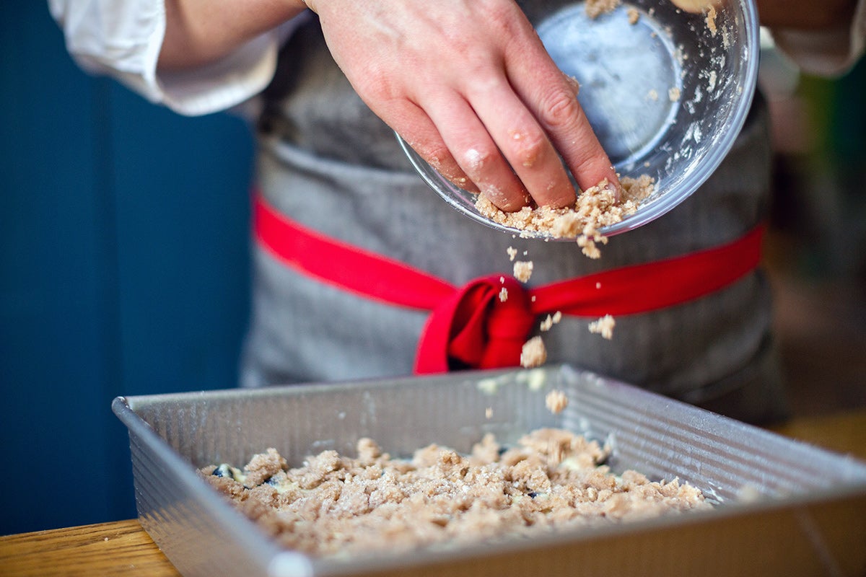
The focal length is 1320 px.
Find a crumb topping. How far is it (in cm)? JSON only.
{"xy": [442, 495], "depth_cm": 69.8}
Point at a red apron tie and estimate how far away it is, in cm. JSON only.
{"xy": [481, 305], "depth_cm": 79.7}
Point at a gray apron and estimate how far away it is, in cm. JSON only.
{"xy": [458, 249], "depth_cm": 83.9}
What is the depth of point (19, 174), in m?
1.13
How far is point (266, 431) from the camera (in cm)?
76.0
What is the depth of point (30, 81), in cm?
113.5
